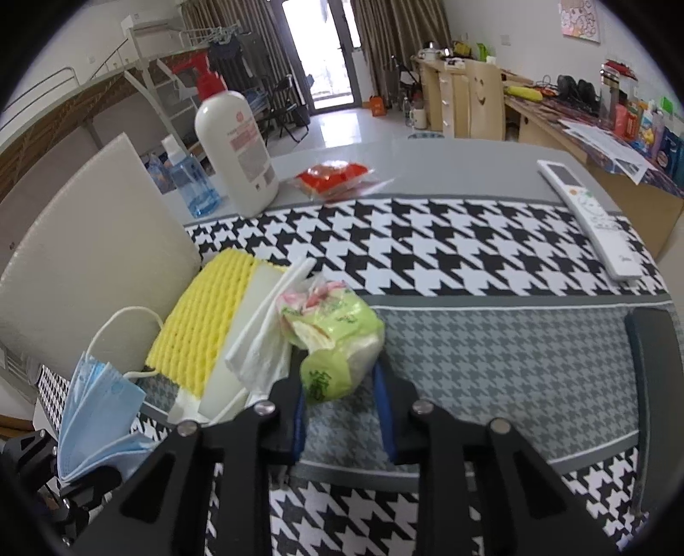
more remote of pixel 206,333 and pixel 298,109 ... Pixel 298,109
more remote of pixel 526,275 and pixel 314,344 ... Pixel 526,275
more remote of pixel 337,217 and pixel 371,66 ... Pixel 371,66
